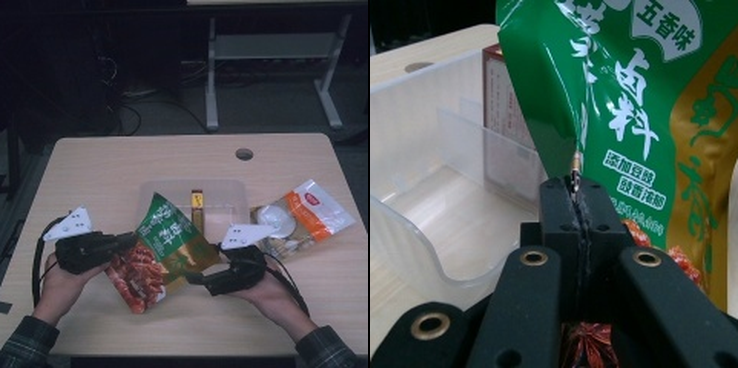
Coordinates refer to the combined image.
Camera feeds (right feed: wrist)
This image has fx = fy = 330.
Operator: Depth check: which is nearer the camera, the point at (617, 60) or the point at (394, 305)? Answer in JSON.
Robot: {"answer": "point at (617, 60)"}
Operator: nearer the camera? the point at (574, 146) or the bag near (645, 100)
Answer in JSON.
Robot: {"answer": "point at (574, 146)"}
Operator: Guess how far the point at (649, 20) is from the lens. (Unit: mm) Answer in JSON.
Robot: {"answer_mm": 145}
